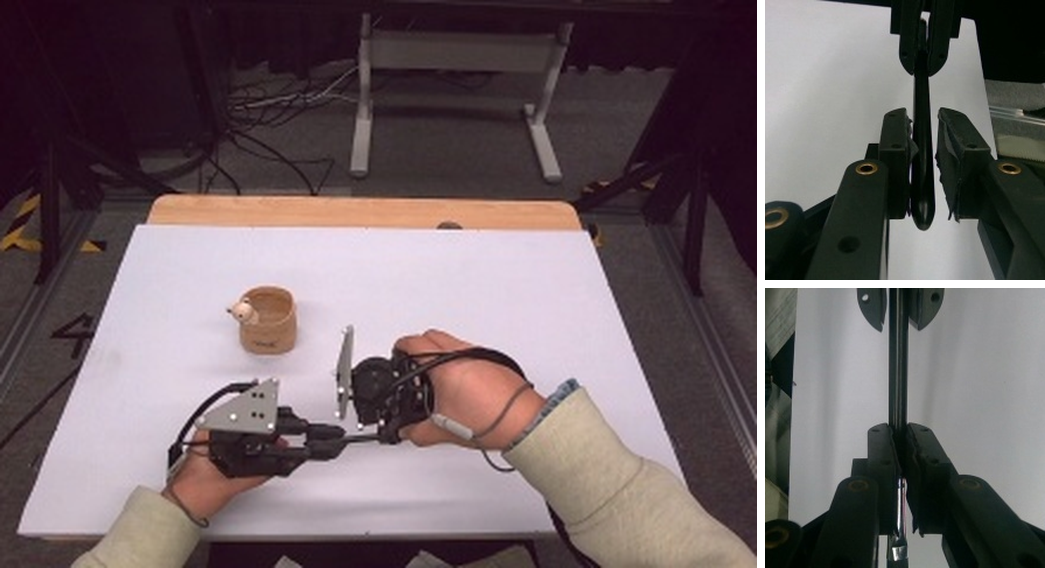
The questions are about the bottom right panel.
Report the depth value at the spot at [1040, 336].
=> The spot at [1040, 336] sits about 0.202 m away.
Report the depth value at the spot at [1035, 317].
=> The spot at [1035, 317] sits about 0.199 m away.
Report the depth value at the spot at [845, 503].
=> The spot at [845, 503] sits about 0.060 m away.
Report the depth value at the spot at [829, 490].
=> The spot at [829, 490] sits about 0.208 m away.
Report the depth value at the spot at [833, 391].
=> The spot at [833, 391] sits about 0.194 m away.
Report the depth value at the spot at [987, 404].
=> The spot at [987, 404] sits about 0.207 m away.
